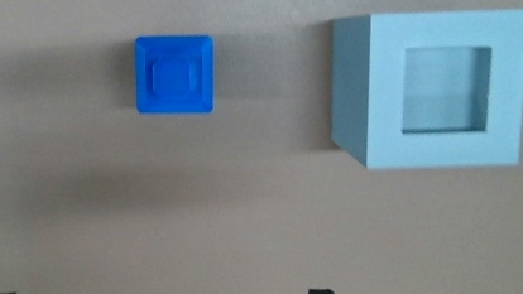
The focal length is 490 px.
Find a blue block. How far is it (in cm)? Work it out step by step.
Position in the image: (427, 82)
Edges: (429, 13), (434, 166)
Apparent size = sqrt((434 - 429)^2 + (166 - 13)^2) = 153 px
True size: about 8.8 cm
Depth = focal length * true size / apparent size = 490 * 8.8 / 153 = 28.2 cm
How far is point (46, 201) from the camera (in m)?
0.37
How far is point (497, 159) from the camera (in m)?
0.28
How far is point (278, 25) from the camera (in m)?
0.35
